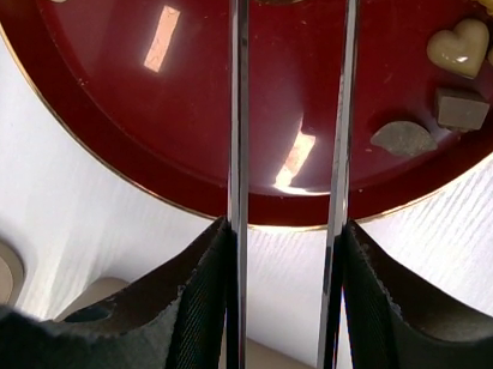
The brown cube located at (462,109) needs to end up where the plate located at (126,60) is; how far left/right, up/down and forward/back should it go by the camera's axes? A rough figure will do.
left by 17 cm, up by 3 cm, forward by 4 cm
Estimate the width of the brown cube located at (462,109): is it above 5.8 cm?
no
